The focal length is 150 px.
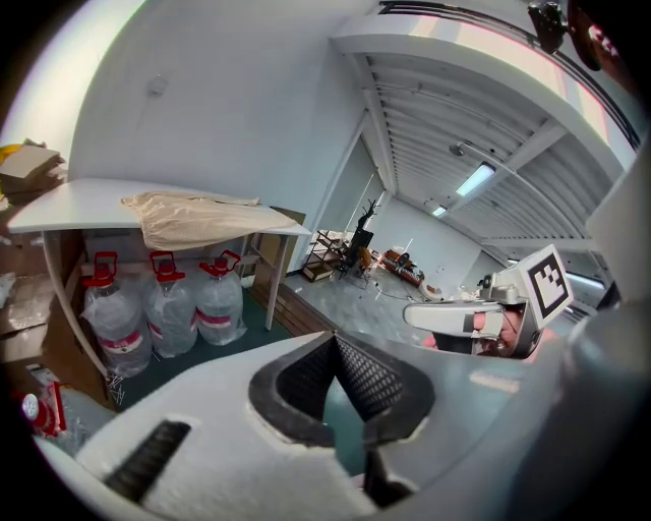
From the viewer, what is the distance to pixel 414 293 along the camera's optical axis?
4338mm

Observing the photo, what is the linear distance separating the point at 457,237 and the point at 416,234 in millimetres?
1429

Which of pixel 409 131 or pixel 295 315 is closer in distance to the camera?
pixel 295 315

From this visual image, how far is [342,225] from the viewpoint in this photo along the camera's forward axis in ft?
11.228

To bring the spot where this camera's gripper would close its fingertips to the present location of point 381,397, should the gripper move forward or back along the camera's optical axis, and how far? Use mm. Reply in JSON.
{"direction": "back", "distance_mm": 49}

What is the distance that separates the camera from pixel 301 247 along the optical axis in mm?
2262

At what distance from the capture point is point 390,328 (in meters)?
2.204

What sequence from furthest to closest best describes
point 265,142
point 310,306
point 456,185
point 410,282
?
point 410,282, point 456,185, point 310,306, point 265,142

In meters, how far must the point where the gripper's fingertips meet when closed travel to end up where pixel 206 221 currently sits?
0.491

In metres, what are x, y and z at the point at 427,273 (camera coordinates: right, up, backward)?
(3.484, -0.531, -4.902)

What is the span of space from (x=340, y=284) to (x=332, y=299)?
62.1cm

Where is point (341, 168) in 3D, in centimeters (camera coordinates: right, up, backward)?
(15.8, 122.4, -190.8)

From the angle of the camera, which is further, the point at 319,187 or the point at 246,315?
the point at 319,187

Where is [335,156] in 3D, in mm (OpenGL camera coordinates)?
(70, 1288, -1724)

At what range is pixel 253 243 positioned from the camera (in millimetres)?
1412

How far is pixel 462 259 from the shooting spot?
429.1 cm

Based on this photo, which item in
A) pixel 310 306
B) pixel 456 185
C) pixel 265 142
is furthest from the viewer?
pixel 456 185

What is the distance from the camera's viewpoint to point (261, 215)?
719mm

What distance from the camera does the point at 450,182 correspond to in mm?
2532

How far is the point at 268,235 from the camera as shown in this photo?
1512 millimetres

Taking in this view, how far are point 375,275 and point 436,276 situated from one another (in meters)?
2.499

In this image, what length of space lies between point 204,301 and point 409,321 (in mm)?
816

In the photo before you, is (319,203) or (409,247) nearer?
(319,203)

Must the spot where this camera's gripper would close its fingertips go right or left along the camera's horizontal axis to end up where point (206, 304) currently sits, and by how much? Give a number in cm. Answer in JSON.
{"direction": "left", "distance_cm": 58.6}

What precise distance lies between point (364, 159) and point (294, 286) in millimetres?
2688

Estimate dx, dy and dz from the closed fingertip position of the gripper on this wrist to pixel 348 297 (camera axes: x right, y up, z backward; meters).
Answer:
(0.313, -0.619, -2.449)

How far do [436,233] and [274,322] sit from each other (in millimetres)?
5556
